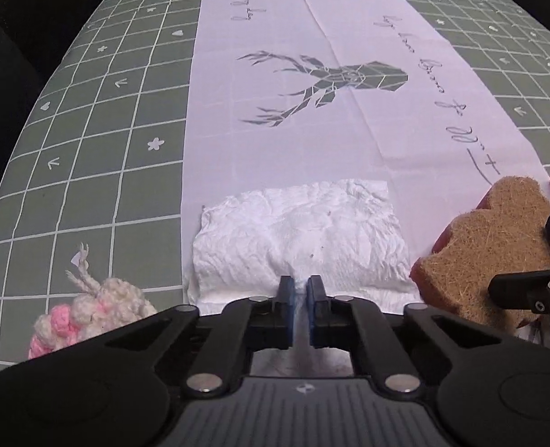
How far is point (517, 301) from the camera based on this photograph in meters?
0.126

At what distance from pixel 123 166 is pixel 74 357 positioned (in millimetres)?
201

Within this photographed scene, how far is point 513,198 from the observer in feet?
0.567

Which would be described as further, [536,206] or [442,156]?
[442,156]

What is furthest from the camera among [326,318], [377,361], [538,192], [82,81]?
[82,81]

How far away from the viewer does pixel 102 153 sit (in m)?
0.246

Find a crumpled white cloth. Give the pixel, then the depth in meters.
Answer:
(298,236), 0.168 meters

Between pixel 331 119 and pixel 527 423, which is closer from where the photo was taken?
pixel 527 423

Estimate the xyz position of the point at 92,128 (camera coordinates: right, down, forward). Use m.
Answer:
(-0.165, -0.082, 0.263)

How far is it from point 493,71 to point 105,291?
1.363 feet

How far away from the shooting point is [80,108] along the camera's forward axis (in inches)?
11.01

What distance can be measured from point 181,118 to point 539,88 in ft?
1.296

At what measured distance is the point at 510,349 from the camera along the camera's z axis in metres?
0.060

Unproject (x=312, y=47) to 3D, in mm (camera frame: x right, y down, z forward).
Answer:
(36, -180, 312)

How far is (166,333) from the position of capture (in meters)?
0.081

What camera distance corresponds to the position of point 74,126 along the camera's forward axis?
0.267m

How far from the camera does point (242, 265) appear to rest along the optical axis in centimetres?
16.3

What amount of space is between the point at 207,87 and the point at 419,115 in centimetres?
18.8
